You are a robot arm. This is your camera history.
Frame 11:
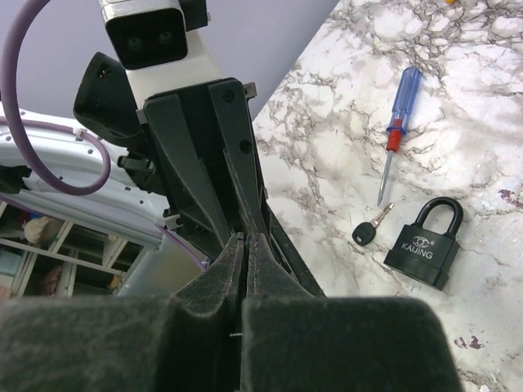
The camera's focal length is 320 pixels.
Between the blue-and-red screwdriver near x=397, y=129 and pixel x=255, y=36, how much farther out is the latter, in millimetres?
294 mm
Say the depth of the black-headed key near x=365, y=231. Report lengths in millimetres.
383 mm
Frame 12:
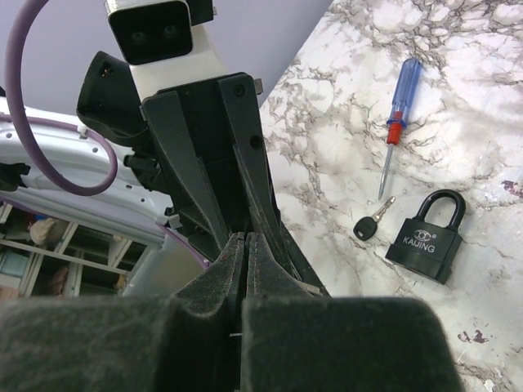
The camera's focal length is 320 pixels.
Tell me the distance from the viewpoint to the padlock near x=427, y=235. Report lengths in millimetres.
298 mm
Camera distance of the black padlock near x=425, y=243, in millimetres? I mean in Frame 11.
302 mm
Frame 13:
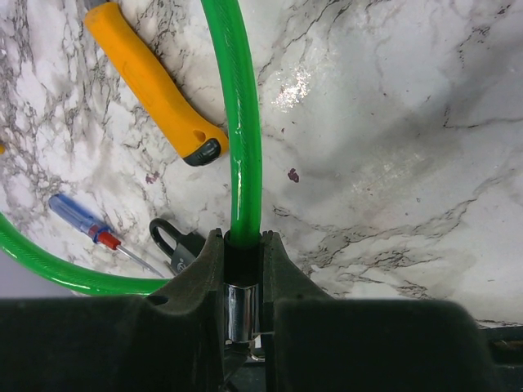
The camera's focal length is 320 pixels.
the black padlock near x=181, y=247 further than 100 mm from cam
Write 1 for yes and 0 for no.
1
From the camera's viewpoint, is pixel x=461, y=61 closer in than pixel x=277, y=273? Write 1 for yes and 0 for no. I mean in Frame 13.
0
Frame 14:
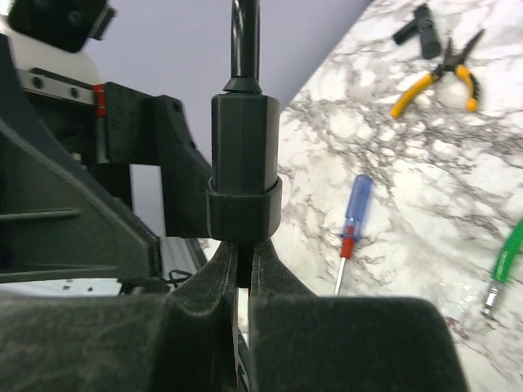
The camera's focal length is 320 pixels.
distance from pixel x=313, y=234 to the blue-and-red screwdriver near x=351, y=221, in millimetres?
72 mm
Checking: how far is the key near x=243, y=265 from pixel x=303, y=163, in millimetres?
465 mm
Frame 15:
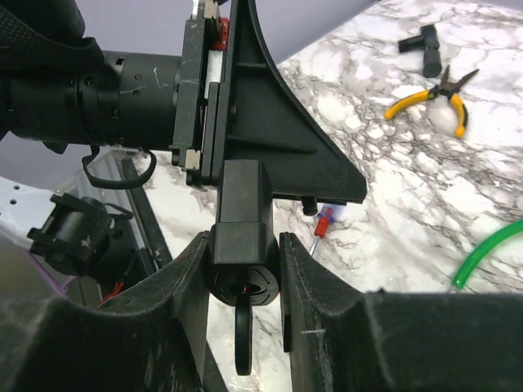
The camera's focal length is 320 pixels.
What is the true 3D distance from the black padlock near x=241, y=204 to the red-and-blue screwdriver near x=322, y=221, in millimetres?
298 mm
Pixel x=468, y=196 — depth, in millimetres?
388 mm
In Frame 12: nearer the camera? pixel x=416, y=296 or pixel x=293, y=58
Pixel x=416, y=296
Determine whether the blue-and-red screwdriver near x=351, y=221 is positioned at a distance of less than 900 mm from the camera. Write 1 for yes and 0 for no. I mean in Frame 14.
1
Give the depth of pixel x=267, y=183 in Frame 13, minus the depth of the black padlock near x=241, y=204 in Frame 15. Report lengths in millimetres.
95 mm
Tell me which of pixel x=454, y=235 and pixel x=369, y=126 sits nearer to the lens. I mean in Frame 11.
Pixel x=454, y=235
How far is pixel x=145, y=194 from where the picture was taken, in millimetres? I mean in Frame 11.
447 mm
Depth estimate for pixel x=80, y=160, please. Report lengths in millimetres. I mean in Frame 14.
186 mm
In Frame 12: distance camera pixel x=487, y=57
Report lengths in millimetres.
345 mm
